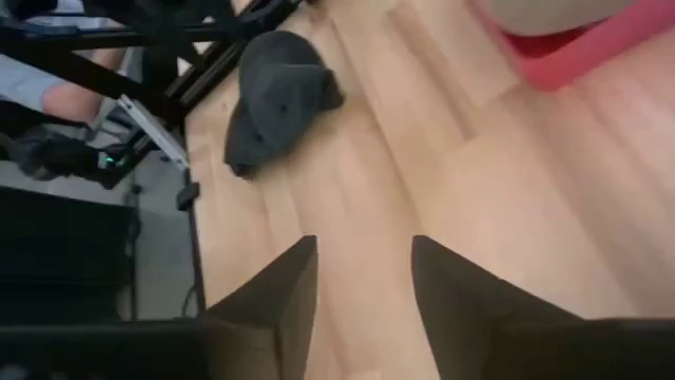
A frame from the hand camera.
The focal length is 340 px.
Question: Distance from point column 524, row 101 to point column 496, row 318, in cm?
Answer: 29.1 cm.

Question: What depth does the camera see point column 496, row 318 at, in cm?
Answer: 6.1 cm.

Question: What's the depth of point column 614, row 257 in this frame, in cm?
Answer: 23.9 cm.

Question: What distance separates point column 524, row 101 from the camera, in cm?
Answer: 29.7 cm.

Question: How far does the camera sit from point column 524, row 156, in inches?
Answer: 11.3 in.

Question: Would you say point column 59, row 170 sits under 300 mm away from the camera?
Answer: Nope.

